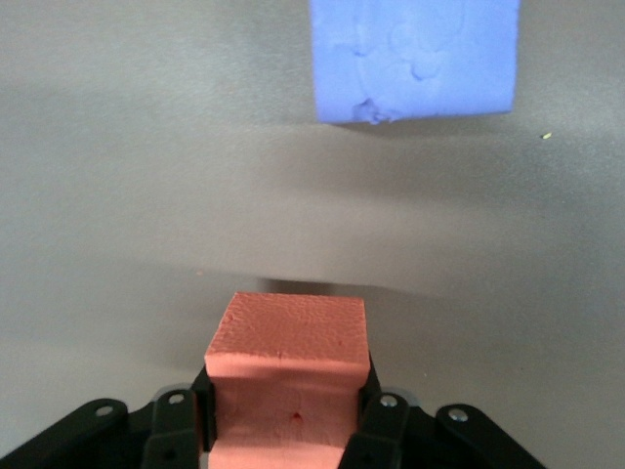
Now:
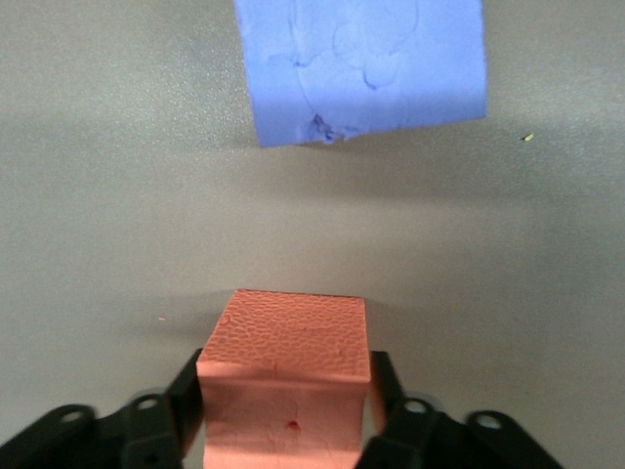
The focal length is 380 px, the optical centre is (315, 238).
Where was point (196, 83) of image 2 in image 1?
[253, 63]
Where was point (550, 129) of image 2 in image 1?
[566, 130]
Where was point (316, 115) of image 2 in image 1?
[368, 99]
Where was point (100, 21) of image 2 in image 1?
[173, 0]
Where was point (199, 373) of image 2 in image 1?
moved
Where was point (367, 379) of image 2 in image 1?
moved
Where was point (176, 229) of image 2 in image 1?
[221, 192]
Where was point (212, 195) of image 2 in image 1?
[256, 165]
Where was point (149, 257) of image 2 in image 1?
[194, 216]
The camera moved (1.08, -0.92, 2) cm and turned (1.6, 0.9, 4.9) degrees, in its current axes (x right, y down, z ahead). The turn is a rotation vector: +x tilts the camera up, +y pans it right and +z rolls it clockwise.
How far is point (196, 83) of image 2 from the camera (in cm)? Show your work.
Match in image 1: (253, 63)
Lens distortion: small
Corrected for the turn = (253, 63) rotated by (-1.6, -0.9, -4.9) degrees = (233, 81)
Disparity in x = 233 - 196 = 37 px
Pixels from centre = 233 - 315 = -82 px
Depth = (focal length · move right - pixels from centre · move ahead) / disparity = (380 · 1.08 - (-82) · 2) / 37 = (410.4 - (-164)) / 37 = 574.4 / 37 = 15.5 cm
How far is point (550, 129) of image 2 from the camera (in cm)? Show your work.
Match in image 1: (566, 130)
Lens distortion: small
Corrected for the turn = (566, 130) rotated by (-1.6, -0.9, -4.9) degrees = (546, 122)
Disparity in y = 122 - 129 = -7 px, too small to triangulate
Depth ≈ 15.3 cm
